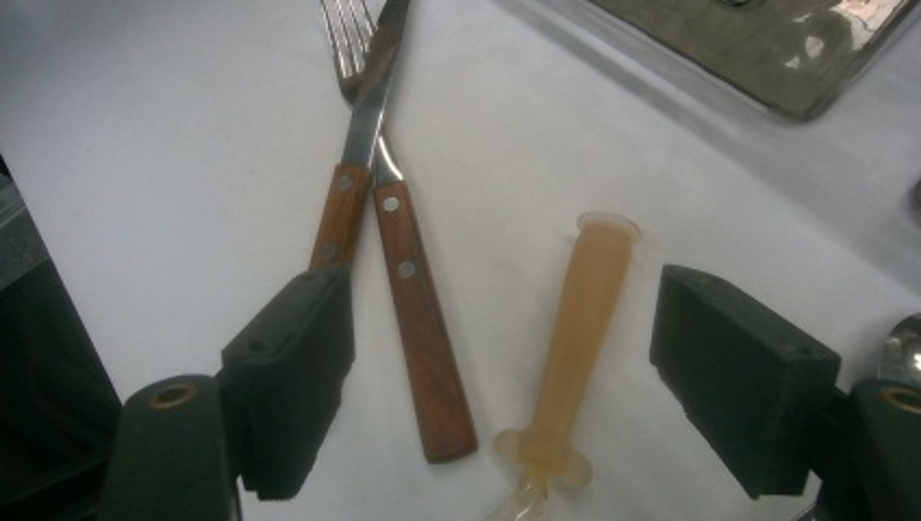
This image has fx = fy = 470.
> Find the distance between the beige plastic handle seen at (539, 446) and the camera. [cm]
13.5 cm or so.
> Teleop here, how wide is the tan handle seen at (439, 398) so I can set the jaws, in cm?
About 1.4 cm across.
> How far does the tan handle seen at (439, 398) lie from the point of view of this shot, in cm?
Maybe 14.3 cm.
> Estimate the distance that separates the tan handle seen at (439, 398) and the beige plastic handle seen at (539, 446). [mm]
Approximately 32 mm.
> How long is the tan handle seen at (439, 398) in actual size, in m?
0.097 m or so.
